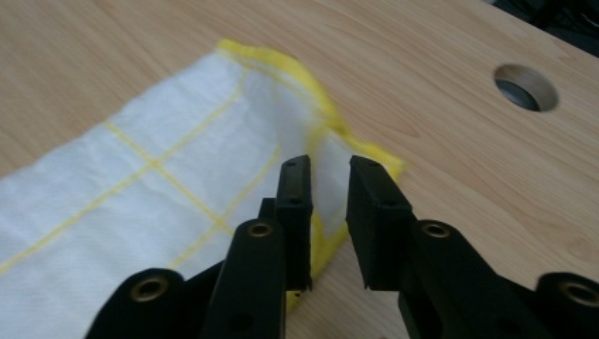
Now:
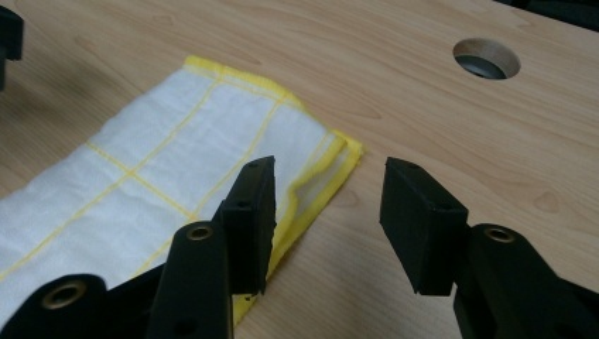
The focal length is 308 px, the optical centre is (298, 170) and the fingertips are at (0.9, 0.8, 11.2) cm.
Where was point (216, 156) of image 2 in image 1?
[246, 155]
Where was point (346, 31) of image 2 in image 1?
[387, 37]
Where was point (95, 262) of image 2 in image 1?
[111, 261]
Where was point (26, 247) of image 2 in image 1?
[32, 236]
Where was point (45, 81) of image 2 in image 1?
[59, 43]
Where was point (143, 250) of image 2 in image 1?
[164, 254]
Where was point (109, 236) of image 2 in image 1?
[128, 234]
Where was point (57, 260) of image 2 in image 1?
[68, 255]
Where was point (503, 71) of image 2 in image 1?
[538, 102]
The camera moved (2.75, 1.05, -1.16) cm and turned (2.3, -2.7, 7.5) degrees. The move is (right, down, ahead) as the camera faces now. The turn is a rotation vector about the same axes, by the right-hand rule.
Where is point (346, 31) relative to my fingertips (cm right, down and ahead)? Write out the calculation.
Match in image 1: (387, 37)
Lens distortion: small
Without the rotation = (387, 37) rotated by (-2.3, 2.7, -7.5) degrees = (384, 38)
Disparity in x = 384 − 346 = 38 px
Pixels from centre = 384 − 298 = 86 px
Depth = (focal length × move right − pixels from centre × move ahead) ÷ disparity = (308 × 2.75 − 86 × (-1.16)) ÷ 38 = (847 − (-99.76)) ÷ 38 = 946.76 ÷ 38 = 24.9 cm
Right of the camera = (x − centre x) × depth ÷ focal length = (346 − 298) × 24.9 ÷ 308 = 3.9 cm
Down from the camera = (y − centre y) × depth ÷ focal length = (31 − 170) × 24.9 ÷ 308 = -11.2 cm
Offset = (right, down, depth) − fingertips = (3.9, -11.2, 24.9) − (0.9, 0.8, 11.2) = (3.0, -12.0, 13.7) cm
Between the fingers? no
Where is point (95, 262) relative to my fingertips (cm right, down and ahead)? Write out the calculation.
Match in image 1: (111, 261)
Lens distortion: small
Without the rotation = (111, 261) rotated by (-2.3, 2.7, -7.5) degrees = (142, 295)
Disparity in x = 142 − 95 = 47 px
Pixels from centre = 142 − 298 = -156 px
Depth = (focal length × move right − pixels from centre × move ahead) ÷ disparity = (308 × 2.75 − (-156) × (-1.16)) ÷ 47 = (847 − 180.96) ÷ 47 = 666.04 ÷ 47 = 14.2 cm
Right of the camera ≈ -9.5 cm
Down from the camera ≈ 4.3 cm
Offset = (right, down, depth) − fingertips = (-9.5, 4.3, 14.2) − (0.9, 0.8, 11.2) = (-10.4, 3.5, 3.0) cm
Between the fingers? no
